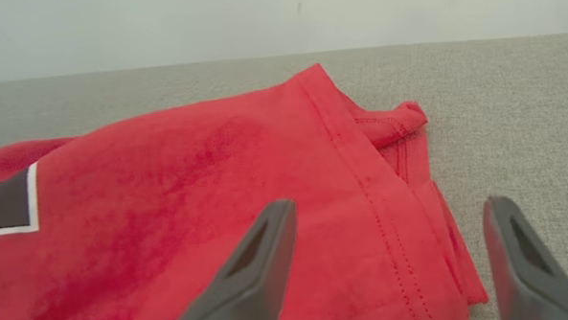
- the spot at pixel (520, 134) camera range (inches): 9.9
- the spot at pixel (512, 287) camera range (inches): 3.1
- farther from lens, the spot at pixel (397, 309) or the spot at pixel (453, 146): spot at pixel (453, 146)
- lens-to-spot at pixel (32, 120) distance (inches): 16.1
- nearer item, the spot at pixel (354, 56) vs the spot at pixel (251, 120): spot at pixel (251, 120)
